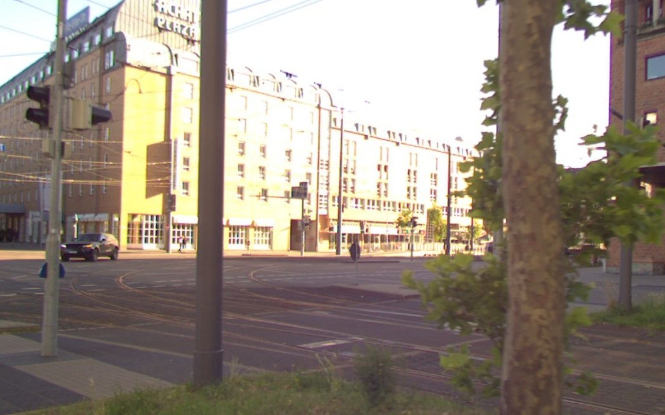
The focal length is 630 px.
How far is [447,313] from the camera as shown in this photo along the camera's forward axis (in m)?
13.2

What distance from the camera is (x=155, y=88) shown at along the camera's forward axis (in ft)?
233

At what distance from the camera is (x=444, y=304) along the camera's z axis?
587 inches

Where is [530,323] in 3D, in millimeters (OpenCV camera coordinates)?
(3824, 2172, 11796)

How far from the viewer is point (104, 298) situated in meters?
15.6

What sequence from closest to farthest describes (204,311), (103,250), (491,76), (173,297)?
(491,76)
(204,311)
(173,297)
(103,250)

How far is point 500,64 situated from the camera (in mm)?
3866

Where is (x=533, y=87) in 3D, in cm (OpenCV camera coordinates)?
(121, -70, 372)

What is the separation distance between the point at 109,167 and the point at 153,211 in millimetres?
6725

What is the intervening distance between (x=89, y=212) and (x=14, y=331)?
6877 cm

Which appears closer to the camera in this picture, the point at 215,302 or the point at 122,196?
the point at 215,302

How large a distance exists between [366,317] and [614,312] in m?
5.15

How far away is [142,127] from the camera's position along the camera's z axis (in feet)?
229

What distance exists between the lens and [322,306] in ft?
46.3

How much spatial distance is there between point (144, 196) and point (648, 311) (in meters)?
63.1

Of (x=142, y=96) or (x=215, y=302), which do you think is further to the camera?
(x=142, y=96)

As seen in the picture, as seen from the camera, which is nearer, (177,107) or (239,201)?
(177,107)

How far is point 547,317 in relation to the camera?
12451 millimetres

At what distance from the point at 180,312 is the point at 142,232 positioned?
2787 inches

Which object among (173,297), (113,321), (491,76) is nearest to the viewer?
(491,76)

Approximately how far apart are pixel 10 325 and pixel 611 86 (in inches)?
1493

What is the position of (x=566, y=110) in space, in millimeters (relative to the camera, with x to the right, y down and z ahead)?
(1213, -492, 3183)

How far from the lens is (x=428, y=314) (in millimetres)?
13011
